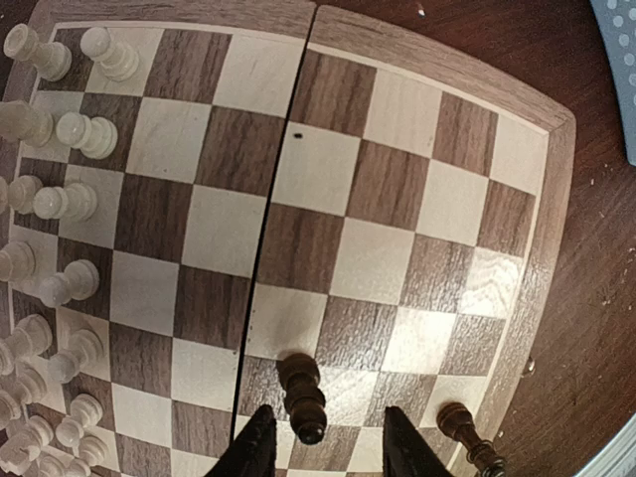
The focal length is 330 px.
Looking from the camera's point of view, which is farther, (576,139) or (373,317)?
(576,139)

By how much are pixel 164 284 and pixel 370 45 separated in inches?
4.92

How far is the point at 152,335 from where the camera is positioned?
0.397ft

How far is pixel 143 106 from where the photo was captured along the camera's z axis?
0.356 ft

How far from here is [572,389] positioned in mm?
193

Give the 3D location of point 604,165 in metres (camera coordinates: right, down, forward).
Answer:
(0.191, -0.057, 0.170)

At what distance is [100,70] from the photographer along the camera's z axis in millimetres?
103

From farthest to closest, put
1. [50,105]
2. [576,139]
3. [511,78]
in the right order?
[576,139] > [511,78] > [50,105]

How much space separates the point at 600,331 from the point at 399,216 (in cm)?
20.2

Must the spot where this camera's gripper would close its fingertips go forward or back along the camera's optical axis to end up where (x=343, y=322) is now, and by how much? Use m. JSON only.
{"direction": "forward", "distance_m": 0.038}

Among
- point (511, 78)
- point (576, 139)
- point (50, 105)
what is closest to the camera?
point (50, 105)

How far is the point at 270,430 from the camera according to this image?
0.08 metres

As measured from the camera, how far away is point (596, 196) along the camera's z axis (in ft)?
0.56

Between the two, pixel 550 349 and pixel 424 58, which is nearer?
pixel 424 58

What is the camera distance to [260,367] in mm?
129

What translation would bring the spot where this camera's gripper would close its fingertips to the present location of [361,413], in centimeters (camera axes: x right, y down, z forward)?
(1.4, 2.2, 4.6)

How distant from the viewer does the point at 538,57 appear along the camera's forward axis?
15.4cm

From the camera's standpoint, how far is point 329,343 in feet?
0.43

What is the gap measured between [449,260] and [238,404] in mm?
109

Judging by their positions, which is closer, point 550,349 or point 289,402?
point 289,402

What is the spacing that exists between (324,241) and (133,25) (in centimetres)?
12.3

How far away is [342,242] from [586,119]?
0.19 metres

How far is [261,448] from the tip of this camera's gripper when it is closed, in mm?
27

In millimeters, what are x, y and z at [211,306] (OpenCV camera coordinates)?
(-45, 22, 123)

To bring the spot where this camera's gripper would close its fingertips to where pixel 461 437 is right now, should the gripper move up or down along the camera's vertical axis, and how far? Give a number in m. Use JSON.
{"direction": "down", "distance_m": 0.033}

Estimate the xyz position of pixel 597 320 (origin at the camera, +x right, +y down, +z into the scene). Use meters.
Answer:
(0.199, 0.053, 0.186)

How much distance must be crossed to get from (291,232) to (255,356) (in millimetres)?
52
